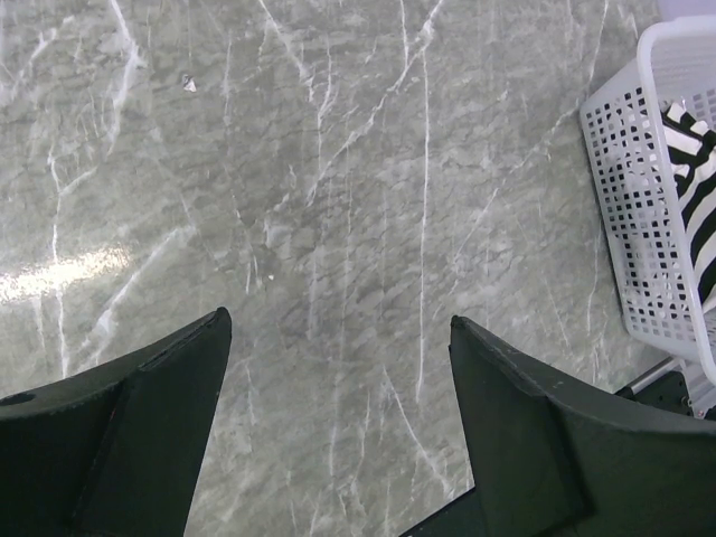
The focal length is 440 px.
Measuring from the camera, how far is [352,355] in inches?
14.81

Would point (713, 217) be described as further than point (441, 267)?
Yes

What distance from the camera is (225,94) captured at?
34.4 centimetres

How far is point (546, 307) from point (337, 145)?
0.905 ft

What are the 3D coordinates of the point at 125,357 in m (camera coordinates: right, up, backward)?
(-0.054, -0.020, -0.101)

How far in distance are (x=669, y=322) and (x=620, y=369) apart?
9.5 cm

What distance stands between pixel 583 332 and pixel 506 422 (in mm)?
447

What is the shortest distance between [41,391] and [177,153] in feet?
0.93

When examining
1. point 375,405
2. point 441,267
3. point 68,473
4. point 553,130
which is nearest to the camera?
point 68,473

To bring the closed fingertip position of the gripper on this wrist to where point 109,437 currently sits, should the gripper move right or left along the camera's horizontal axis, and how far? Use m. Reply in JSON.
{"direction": "left", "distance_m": 0.039}

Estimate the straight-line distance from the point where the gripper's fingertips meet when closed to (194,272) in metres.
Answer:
0.21

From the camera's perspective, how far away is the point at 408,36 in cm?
41.1

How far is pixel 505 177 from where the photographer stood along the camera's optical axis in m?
0.45

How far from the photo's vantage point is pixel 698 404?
0.55 meters

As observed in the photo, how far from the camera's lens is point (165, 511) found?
10.1 cm

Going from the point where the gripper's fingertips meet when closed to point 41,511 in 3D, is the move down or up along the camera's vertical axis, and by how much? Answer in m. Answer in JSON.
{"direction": "down", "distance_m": 0.019}

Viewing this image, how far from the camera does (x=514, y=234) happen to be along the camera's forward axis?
45.0cm

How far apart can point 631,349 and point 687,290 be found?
13.9 centimetres

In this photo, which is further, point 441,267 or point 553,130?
point 553,130

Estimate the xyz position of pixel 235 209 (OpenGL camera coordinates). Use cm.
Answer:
(-9.5, 4.8, -34.3)

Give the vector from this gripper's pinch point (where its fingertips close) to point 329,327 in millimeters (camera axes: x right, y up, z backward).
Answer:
(-17, -29, -220)

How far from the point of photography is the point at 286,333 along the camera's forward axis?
1.164ft

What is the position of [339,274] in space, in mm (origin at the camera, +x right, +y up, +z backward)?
(-14, -3, -375)

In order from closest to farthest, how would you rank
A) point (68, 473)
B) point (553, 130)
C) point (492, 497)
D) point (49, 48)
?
point (68, 473) → point (492, 497) → point (49, 48) → point (553, 130)

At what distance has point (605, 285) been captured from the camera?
0.50 meters

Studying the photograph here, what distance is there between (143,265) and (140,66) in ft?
0.48

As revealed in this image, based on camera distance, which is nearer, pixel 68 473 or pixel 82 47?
pixel 68 473
